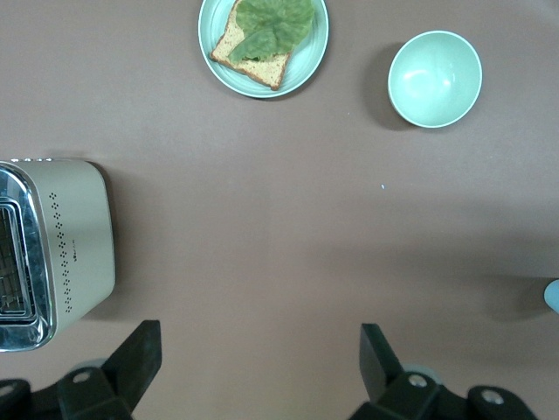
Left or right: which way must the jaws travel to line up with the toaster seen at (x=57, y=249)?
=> Left.
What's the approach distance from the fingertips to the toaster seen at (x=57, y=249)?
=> 28.3 centimeters.
